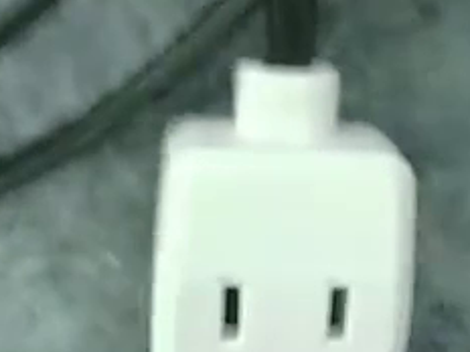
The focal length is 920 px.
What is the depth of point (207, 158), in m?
0.091
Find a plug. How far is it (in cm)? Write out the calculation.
Location: (286, 205)
Edges: (152, 295), (409, 303)
Apparent span = √((409 − 152)² + (303 − 295)²) = 257 px
Physical span ≈ 2.7 cm
Distance = focal length × physical span / apparent span = 920 × 2.7 / 257 = 9.7 cm
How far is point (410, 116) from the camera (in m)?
0.102
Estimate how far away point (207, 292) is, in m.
0.096
